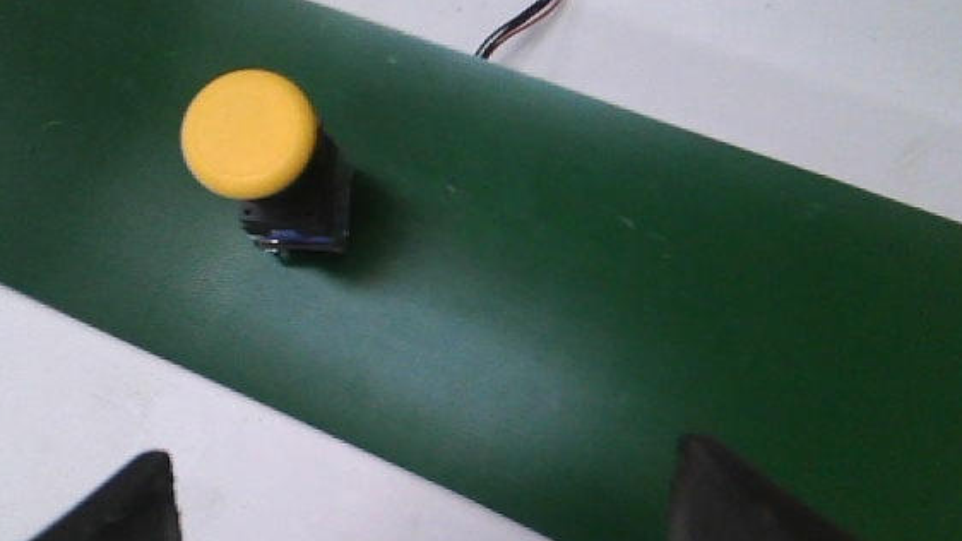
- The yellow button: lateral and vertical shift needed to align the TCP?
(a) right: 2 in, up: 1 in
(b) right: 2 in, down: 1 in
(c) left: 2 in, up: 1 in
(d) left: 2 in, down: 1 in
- c
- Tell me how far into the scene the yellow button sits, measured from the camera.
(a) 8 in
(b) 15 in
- a
